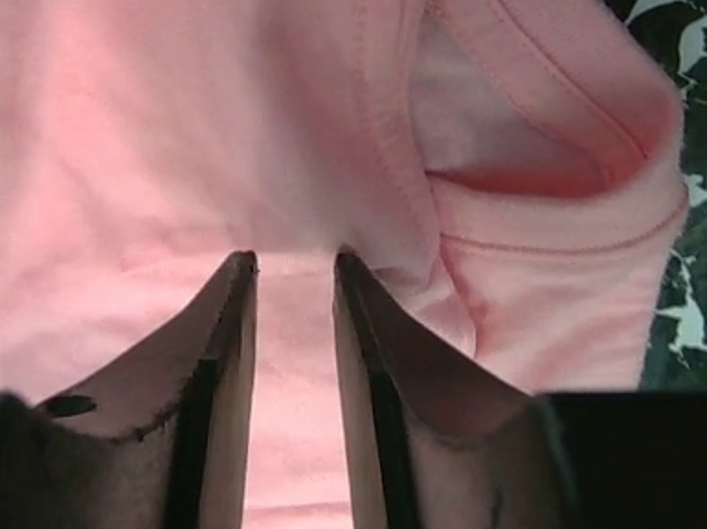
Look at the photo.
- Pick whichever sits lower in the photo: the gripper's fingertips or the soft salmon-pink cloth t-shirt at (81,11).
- the gripper's fingertips
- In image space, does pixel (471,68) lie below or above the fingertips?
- above
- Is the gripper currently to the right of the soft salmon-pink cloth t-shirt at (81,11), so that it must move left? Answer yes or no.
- yes
